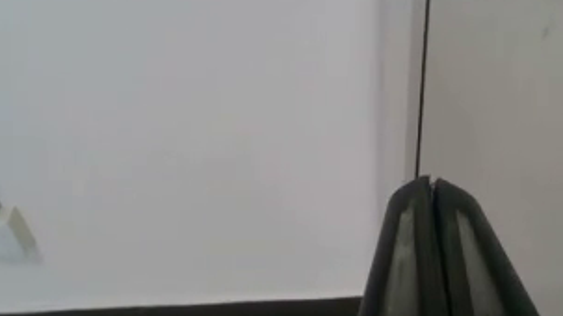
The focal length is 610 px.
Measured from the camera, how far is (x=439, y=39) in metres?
0.398

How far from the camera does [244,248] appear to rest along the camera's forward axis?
0.921m

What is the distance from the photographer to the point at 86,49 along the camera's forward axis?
73.5 cm

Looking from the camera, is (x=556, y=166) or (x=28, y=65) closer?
(x=556, y=166)

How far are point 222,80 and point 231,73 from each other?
0.015 meters

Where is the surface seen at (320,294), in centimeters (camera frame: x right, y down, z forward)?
(6.3, 22.4, 98.0)

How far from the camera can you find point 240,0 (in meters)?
0.691

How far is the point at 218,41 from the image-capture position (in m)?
0.720

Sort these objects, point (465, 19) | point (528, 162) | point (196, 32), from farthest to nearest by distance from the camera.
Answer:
point (196, 32) > point (528, 162) > point (465, 19)

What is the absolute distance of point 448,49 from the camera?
40.3 centimetres

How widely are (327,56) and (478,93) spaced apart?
0.316 meters

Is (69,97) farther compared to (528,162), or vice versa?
(69,97)

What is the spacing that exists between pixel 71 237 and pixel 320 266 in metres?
0.362

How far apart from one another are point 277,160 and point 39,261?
1.331ft

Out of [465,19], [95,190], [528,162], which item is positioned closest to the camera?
[465,19]

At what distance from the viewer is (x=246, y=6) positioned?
693 mm

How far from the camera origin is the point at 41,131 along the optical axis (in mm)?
807

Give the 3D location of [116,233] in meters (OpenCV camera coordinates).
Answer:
(-0.234, 0.111, 0.911)

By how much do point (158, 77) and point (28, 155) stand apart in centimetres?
21.3

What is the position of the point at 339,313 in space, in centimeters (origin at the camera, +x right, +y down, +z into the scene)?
(9.5, 26.1, 99.6)

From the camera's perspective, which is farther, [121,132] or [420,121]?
[121,132]

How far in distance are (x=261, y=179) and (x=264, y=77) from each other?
156 mm

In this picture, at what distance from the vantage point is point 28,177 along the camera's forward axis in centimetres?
85.2
